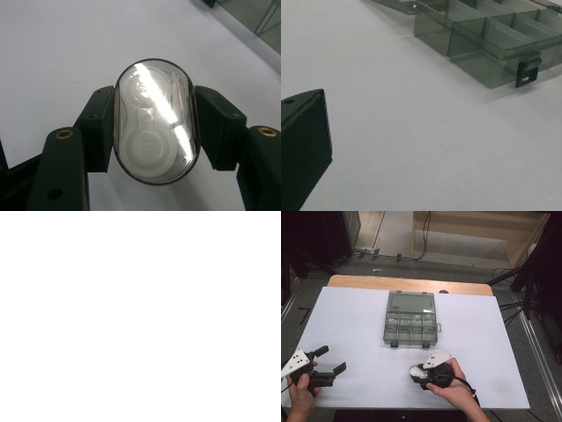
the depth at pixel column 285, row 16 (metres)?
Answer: Looks like 0.336 m.
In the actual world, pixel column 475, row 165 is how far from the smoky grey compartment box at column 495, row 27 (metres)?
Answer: Close to 0.162 m.
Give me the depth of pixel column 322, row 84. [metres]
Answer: 0.243 m.
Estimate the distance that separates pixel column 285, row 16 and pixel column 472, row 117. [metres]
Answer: Around 0.244 m.
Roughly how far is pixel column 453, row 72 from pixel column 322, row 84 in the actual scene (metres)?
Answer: Roughly 0.118 m in a straight line.
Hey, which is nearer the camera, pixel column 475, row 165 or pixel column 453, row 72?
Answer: Going with pixel column 475, row 165.
